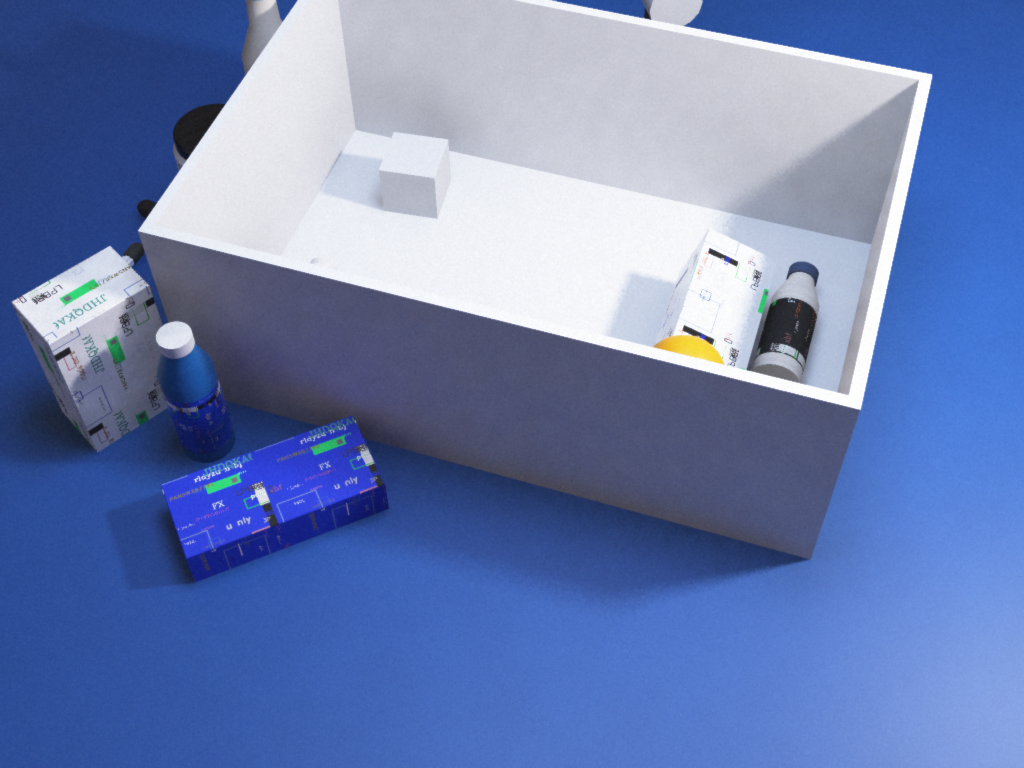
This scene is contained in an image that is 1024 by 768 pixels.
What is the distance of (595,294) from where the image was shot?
1348 mm

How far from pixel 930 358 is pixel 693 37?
0.386m

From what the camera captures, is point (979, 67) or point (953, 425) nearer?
point (953, 425)

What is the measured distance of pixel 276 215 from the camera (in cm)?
134.8

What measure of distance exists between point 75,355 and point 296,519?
0.236 metres

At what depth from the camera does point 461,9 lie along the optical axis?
132.2 cm

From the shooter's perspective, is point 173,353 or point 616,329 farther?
point 616,329

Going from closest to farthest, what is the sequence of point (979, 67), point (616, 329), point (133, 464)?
point (133, 464) < point (616, 329) < point (979, 67)

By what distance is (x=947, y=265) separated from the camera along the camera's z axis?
1.371 metres

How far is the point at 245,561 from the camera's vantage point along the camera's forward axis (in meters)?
1.162

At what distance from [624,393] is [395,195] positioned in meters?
0.448

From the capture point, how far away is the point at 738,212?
141.1cm

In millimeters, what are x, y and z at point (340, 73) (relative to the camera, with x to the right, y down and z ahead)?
(-183, -331, 1418)

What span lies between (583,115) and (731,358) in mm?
334

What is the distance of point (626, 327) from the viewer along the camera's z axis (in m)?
1.321

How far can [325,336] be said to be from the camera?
1.138m

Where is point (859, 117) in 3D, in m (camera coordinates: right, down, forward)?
(0.331, -0.254, 1.268)
